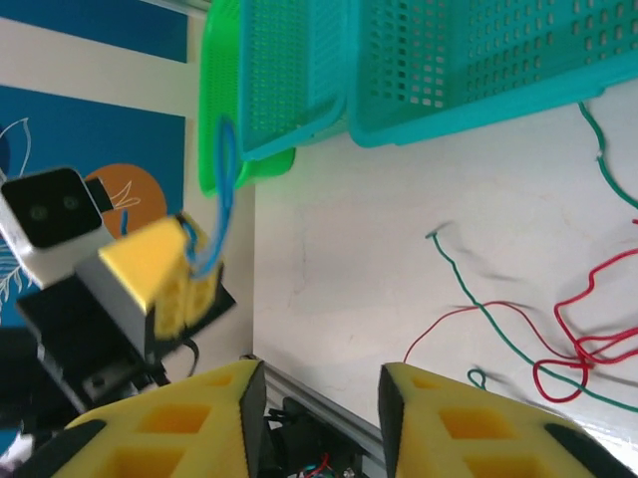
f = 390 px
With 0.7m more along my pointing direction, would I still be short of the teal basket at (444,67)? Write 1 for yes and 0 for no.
0
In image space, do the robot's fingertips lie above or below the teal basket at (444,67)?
Below.
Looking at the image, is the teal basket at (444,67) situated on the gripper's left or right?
Right.
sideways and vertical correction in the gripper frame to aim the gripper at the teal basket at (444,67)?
Right: 0.115m and up: 0.052m.
